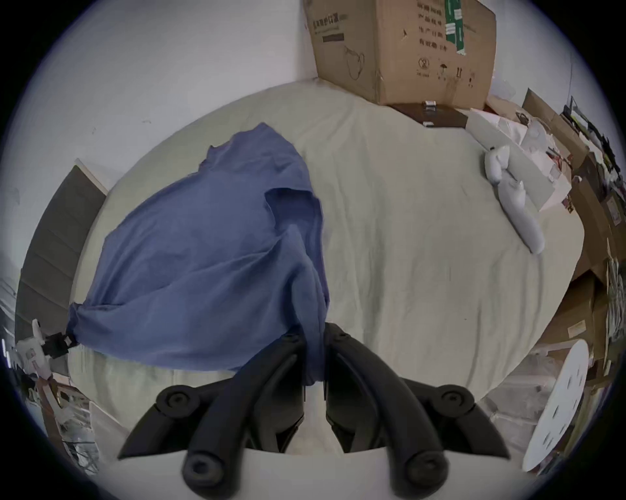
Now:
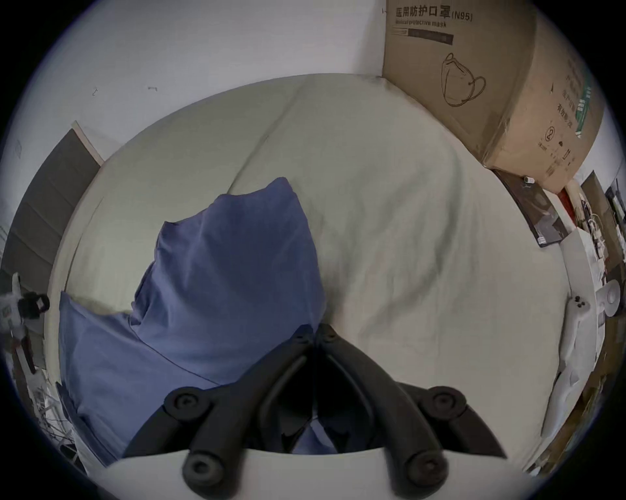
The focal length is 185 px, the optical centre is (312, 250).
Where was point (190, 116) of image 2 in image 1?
[186, 132]
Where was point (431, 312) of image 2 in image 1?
[326, 152]
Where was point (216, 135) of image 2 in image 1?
[214, 133]
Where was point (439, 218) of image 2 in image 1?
[332, 127]
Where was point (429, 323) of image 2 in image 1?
[325, 154]
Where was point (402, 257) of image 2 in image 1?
[310, 141]
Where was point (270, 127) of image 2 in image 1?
[245, 121]
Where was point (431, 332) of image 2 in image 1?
[327, 156]
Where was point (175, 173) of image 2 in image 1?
[194, 154]
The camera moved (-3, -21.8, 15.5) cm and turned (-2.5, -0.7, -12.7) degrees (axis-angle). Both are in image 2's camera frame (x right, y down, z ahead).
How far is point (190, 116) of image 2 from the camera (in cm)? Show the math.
Same point in image 1: (186, 132)
Lens distortion: too large to triangulate
Depth ≈ 37.5 cm
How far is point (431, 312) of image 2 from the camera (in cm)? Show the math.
Same point in image 1: (326, 152)
Lens distortion: too large to triangulate
Depth ≈ 12.1 cm
